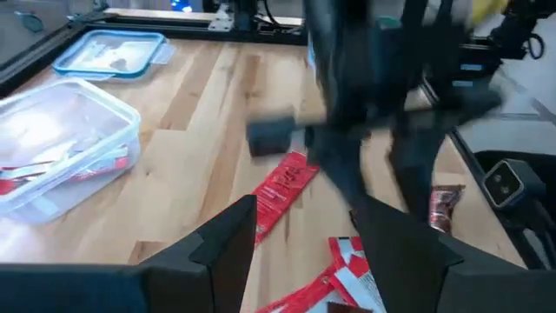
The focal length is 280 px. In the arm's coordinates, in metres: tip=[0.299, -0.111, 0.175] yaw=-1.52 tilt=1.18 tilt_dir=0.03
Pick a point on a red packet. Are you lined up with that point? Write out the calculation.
Red packet: at (276, 192)
Where the gripper would land if it went straight down: below the picture
Error right in the picture ≈ -0.006 m
Error up in the picture ≈ 0.160 m
Picture right, in the arm's axes = (cos(yaw), sin(yaw)) = (cos(-1.52), sin(-1.52)) = (0.051, -0.999)
Picture up, in the arm's axes = (-sin(yaw), cos(yaw)) = (0.999, 0.051)
Move = error right × picture right + error up × picture up = -0.006 × (0.051, -0.999) + 0.160 × (0.999, 0.051) = (0.160, 0.014) m
New position = tip + move = (0.299, -0.111) + (0.160, 0.014) = (0.459, -0.097) m
Distance to move = √(0.160² + 0.014²) = 0.161 m
Lined up (within 0.02 m)? 0.161 ≥ 0.02, so no
